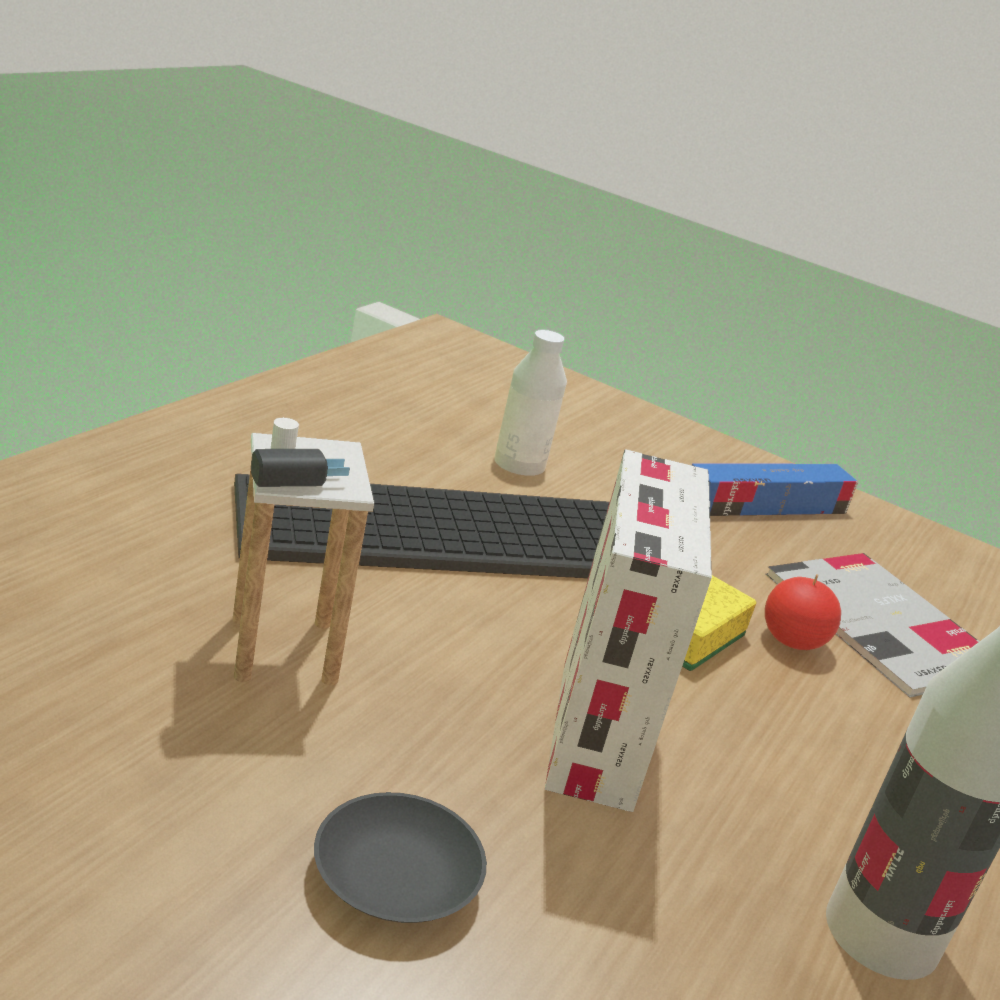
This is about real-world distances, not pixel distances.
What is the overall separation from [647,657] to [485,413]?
0.651 m

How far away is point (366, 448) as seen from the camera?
126.9 cm

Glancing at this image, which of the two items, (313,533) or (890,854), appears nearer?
(890,854)

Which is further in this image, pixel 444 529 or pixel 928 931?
pixel 444 529

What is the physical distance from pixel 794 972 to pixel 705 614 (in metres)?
0.342

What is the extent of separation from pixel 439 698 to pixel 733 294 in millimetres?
4068

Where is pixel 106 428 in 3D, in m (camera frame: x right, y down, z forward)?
(-0.384, -0.070, 1.194)

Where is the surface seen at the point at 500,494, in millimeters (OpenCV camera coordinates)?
(0, -5, 1210)

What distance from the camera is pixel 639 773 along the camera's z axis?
0.843m

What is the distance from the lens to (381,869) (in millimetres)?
760

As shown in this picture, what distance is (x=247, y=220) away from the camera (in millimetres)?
4343

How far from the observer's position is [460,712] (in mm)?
919

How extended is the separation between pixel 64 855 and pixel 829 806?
21.12 inches

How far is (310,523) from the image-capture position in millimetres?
1082

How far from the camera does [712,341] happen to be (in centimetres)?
421.4

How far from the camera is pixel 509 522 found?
3.798 ft

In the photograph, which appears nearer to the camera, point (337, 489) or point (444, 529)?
point (337, 489)
